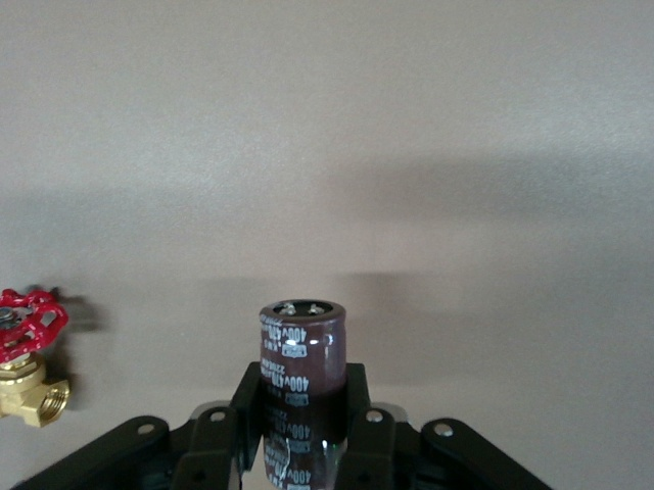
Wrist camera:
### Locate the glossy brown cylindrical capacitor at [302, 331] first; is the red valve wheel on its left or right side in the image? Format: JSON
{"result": "left"}

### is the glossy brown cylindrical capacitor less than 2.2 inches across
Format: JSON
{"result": true}

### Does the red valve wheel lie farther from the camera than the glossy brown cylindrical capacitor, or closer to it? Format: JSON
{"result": "farther"}

